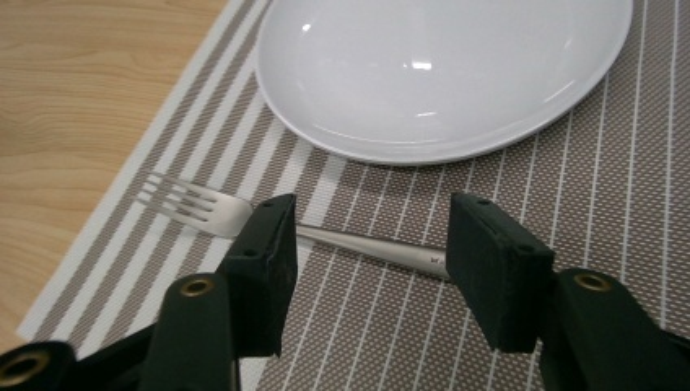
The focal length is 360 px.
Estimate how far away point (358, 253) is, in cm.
16.5
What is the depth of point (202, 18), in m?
0.28
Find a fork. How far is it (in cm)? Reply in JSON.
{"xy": [204, 209], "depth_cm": 19.6}
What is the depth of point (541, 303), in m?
0.07
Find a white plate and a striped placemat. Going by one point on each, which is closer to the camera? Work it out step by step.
White plate: at (438, 74), depth ≈ 19.6 cm
Striped placemat: at (602, 212), depth ≈ 14.6 cm
Comparison: 14.6 < 19.6
Closer to the camera: striped placemat
